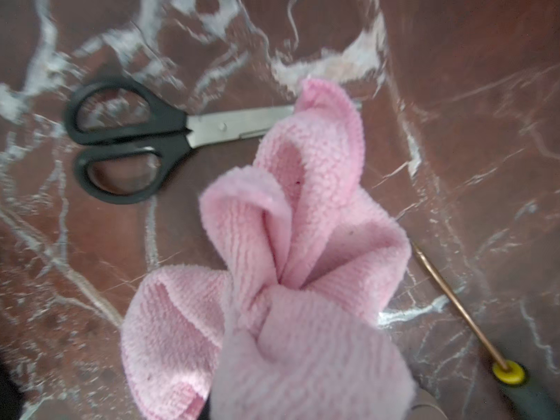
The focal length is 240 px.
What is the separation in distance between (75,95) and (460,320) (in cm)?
27.2

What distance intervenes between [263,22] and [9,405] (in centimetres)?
28.9

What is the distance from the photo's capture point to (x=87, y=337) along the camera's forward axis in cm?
15.4

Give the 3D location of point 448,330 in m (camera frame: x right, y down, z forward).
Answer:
(0.109, 0.073, 0.167)

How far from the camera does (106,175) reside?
0.138 meters

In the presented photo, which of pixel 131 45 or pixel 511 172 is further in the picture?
pixel 511 172

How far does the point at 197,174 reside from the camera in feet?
0.466

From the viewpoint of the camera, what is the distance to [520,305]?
0.167 m

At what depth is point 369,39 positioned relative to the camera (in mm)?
138

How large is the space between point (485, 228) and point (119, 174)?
0.230m

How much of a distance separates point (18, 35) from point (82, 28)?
40 mm

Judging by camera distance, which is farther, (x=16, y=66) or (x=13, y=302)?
(x=13, y=302)

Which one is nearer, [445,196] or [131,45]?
[131,45]

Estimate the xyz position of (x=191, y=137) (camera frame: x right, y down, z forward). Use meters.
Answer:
(-0.052, -0.040, 0.133)

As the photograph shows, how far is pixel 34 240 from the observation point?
0.466ft

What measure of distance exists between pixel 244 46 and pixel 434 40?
0.351 ft

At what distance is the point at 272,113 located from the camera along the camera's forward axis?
0.138 meters

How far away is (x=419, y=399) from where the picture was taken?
160 mm

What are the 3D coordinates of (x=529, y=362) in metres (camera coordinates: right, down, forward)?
(0.162, 0.093, 0.173)

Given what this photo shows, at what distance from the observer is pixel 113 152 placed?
0.419ft

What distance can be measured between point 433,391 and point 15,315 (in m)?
0.294
